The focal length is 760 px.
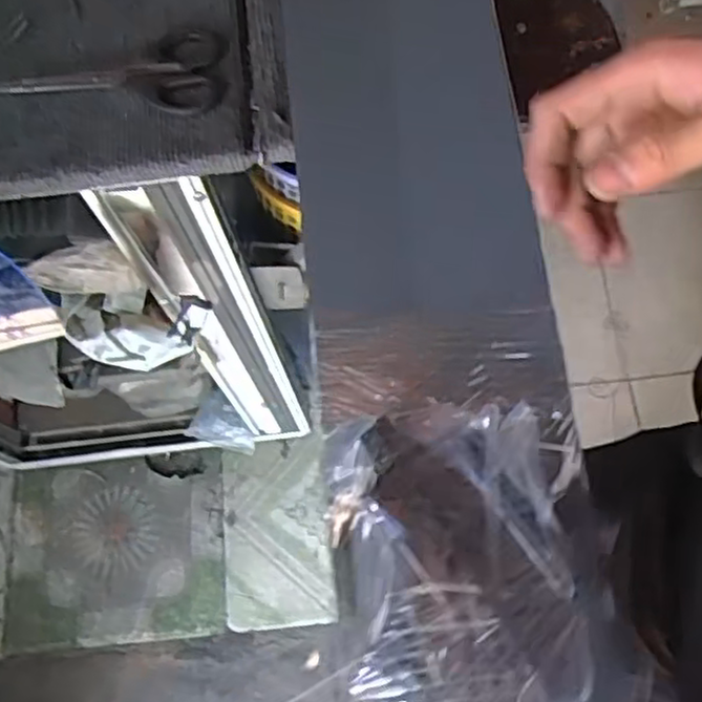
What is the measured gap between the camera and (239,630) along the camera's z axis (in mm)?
1346

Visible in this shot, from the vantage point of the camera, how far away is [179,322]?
2.687 feet

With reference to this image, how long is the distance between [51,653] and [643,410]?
1.17 metres

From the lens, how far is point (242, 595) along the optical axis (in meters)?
1.36

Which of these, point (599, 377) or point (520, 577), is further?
point (599, 377)

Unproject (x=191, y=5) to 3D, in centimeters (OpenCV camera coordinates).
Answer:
(-11.0, -23.9, 53.0)

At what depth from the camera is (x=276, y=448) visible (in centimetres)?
144.1

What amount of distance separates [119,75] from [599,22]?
331 mm

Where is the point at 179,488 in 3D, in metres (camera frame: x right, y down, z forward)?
(-0.320, 0.257, 1.431)

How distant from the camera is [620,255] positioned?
350 millimetres

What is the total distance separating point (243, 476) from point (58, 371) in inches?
21.88

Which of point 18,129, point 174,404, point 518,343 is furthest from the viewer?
point 174,404

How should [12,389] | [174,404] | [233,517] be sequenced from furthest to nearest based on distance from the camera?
[233,517] → [174,404] → [12,389]

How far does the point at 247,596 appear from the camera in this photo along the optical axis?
1364 millimetres

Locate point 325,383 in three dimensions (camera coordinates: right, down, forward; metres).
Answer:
(-0.012, 0.016, 0.368)

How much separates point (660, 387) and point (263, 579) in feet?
2.74

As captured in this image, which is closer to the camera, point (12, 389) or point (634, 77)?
point (634, 77)

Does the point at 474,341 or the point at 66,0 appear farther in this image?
the point at 66,0

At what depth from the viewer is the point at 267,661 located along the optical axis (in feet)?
4.41

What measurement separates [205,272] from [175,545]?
84.0 centimetres

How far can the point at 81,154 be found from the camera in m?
0.49

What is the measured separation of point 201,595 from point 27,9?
3.547ft

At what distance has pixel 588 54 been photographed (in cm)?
52.1
